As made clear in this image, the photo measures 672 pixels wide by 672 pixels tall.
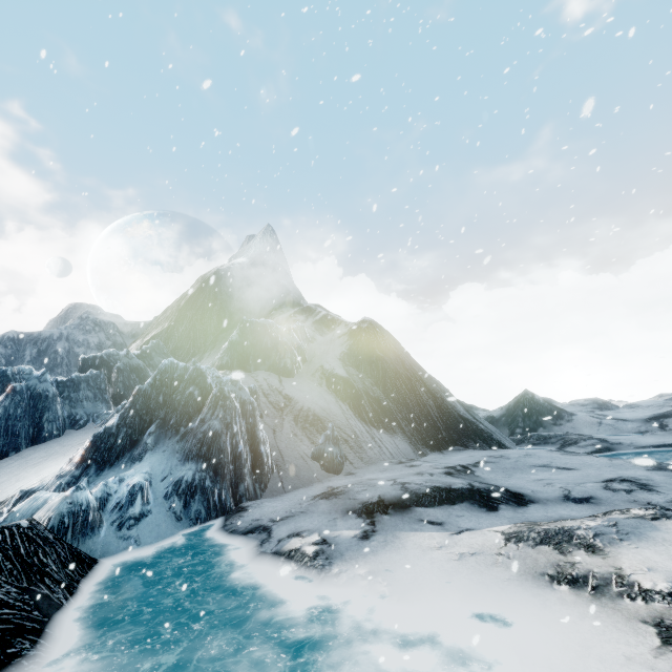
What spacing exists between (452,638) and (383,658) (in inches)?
35.7

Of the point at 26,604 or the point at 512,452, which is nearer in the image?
the point at 26,604

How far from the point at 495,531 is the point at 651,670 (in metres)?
3.67

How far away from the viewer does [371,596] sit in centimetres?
526

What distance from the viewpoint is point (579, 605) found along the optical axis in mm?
4449

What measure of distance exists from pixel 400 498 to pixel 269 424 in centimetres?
911

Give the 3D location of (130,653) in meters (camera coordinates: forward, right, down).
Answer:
(4.70, -2.87, 4.45)

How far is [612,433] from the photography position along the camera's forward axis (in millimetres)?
25672

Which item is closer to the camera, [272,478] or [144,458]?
[144,458]

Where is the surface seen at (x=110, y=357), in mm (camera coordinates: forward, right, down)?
(28484, -19093, 1825)

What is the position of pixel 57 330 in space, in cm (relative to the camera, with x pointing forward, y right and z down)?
(6512, -5403, -112)

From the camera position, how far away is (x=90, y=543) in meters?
8.00

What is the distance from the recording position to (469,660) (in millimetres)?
3908

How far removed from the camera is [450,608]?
479cm

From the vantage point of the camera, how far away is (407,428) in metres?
19.5

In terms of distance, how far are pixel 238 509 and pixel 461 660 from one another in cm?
844

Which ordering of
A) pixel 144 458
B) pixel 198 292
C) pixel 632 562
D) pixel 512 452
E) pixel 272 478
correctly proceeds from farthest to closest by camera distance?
pixel 198 292, pixel 512 452, pixel 272 478, pixel 144 458, pixel 632 562

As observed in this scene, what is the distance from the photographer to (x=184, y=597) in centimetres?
616

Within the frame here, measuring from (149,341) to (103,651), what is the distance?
112ft

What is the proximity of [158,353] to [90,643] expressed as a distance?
99.0 feet

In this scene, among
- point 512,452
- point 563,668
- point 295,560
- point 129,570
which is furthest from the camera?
point 512,452

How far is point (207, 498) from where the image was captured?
35.1ft

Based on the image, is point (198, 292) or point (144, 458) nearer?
point (144, 458)
